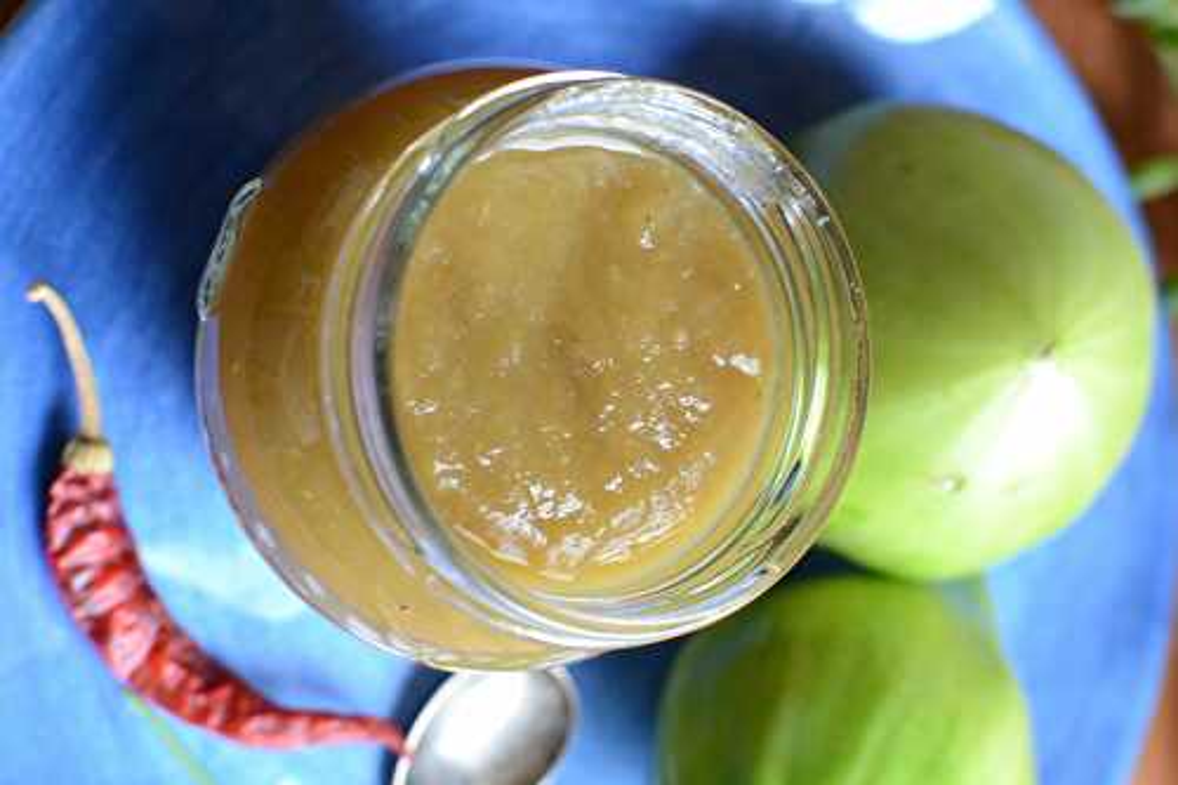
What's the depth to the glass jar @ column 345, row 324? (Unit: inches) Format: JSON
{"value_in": 10.1}
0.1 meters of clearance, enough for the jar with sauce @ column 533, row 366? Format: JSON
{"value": true}
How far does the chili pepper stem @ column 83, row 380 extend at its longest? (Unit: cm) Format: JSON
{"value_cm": 2.8}
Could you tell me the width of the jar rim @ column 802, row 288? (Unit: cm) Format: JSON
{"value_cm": 6.4}
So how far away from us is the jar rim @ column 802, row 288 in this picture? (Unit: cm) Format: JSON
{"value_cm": 27.3}
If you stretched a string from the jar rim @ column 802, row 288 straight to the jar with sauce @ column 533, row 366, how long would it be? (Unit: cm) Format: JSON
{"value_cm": 3.7}
